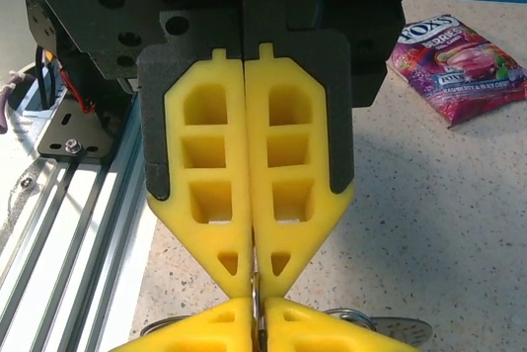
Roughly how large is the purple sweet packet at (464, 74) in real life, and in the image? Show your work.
Physical span ~ 14.2 cm
Opposite edges: (412, 23), (498, 106)
Span in pixels = sqrt((498 - 412)**2 + (106 - 23)**2) = 120 px
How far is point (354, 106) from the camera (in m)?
0.152
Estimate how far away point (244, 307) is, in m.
0.084
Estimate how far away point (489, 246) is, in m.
0.318
